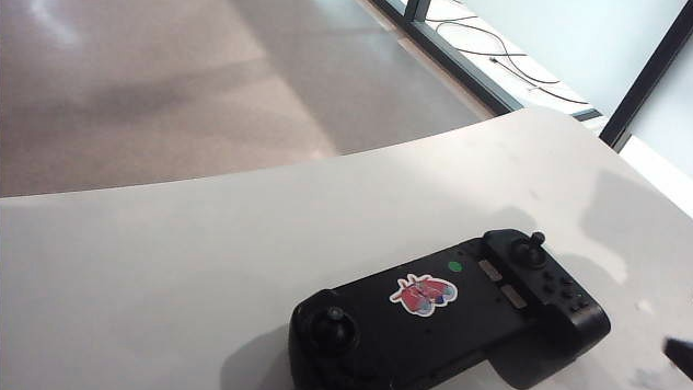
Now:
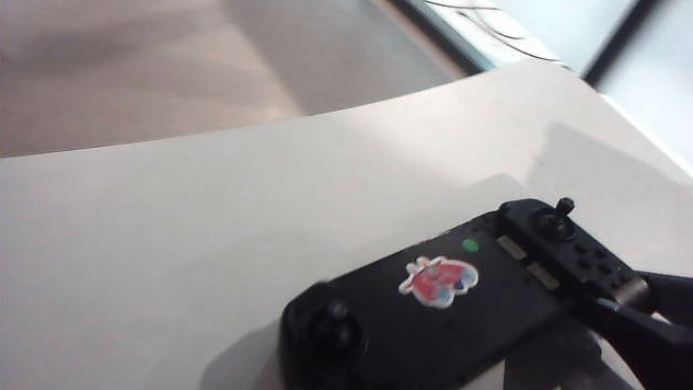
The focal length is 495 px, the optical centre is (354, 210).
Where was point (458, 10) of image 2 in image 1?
[491, 57]
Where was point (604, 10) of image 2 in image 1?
[631, 56]
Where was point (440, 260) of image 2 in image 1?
[427, 277]
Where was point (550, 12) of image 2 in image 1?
[578, 58]
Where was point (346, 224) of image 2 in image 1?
[353, 249]
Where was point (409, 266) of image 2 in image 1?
[400, 281]
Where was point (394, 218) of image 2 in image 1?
[395, 246]
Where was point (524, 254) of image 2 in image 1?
[500, 277]
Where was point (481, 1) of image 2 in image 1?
[512, 49]
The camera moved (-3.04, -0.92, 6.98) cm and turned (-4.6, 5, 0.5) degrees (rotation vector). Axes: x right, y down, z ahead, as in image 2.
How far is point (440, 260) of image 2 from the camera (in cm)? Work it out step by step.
Same point in image 1: (427, 277)
Lens distortion: small
Corrected for the turn = (427, 277) rotated by (4.6, -5, -0.5) degrees = (383, 236)
Parallax in x = 383 - 440 = -57 px
Pixels from centre = 383 - 354 = 29 px
Depth = (focal length * move right - pixels from centre * move ahead) / parallax = (495 * (-3.04) - 29 * 6.98) / (-57) = (-1504.8 - 202.42) / (-57) = -1707.22 / (-57) = 30.0 cm
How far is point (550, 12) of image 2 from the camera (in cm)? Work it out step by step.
Same point in image 1: (578, 58)
Lens distortion: small
Corrected for the turn = (578, 58) rotated by (4.6, -5, -0.5) degrees = (532, 18)
Parallax in x = 532 - 550 = -18 px
Pixels from centre = 532 - 354 = 178 px
Depth = (focal length * move right - pixels from centre * move ahead) / parallax = (495 * (-3.04) - 178 * 6.98) / (-18) = (-1504.8 - 1242.44) / (-18) = -2747.24 / (-18) = 152.6 cm
